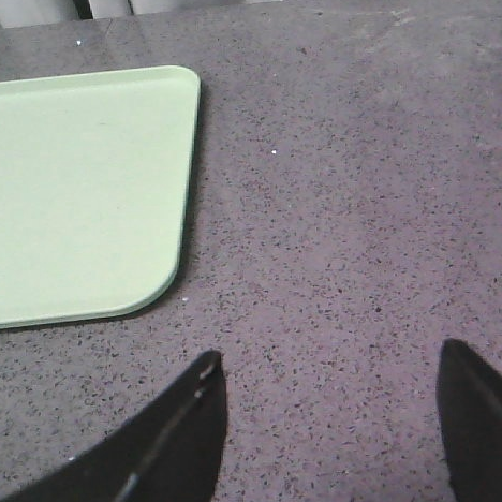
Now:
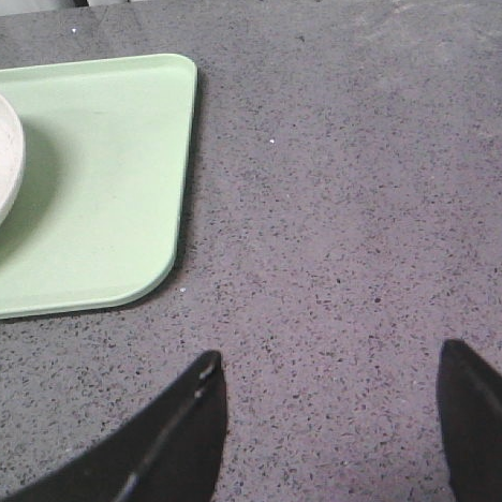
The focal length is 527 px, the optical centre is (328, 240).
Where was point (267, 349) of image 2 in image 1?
[269, 358]
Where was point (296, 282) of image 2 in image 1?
[298, 292]
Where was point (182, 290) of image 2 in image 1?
[185, 299]
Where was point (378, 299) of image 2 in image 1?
[378, 309]
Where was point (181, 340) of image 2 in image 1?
[184, 349]
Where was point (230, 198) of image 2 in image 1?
[232, 209]
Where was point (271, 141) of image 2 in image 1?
[273, 152]
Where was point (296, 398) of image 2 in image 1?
[298, 407]
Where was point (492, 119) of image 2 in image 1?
[492, 130]
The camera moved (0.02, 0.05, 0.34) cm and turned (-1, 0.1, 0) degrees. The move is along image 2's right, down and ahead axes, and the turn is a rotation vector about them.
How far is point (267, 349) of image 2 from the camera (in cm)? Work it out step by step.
In image 1: (269, 358)
Lens distortion: small
Corrected for the turn = (269, 358) rotated by (1, -0.1, 0) degrees = (268, 348)
Shift in x = 268 - 267 = 1 px, too small to triangulate
Depth by eye ~ 29.1 cm
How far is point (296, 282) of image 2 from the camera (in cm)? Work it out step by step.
In image 1: (298, 292)
Lens distortion: small
Corrected for the turn = (298, 292) rotated by (1, -0.1, 0) degrees = (297, 283)
Shift in x = 297 - 296 = 1 px, too small to triangulate
Depth by eye ~ 31.9 cm
